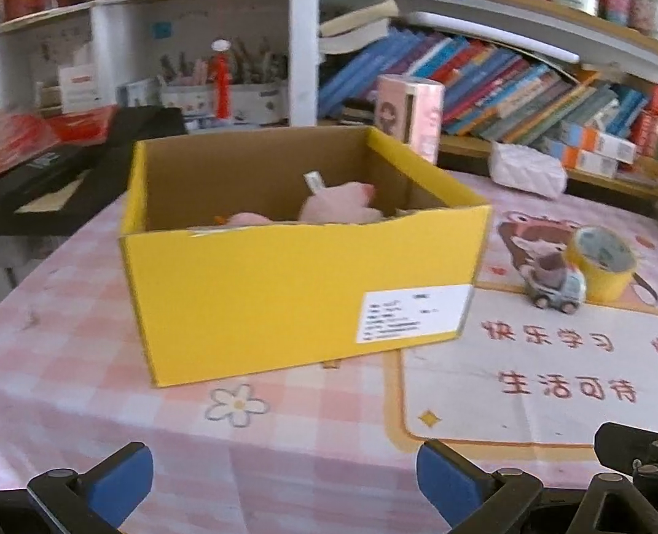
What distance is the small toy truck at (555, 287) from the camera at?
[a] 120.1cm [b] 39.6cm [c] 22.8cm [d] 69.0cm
[b]

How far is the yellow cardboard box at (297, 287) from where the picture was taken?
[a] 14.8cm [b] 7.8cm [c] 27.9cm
[c]

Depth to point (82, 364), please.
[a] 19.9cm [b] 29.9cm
[b]

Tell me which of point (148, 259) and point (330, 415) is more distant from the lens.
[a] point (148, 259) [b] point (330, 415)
[b]

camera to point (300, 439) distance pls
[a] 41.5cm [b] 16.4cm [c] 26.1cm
[c]

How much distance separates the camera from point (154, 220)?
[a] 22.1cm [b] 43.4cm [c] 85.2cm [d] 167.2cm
[b]

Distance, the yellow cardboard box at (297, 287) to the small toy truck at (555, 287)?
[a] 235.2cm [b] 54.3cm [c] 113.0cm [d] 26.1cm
[d]

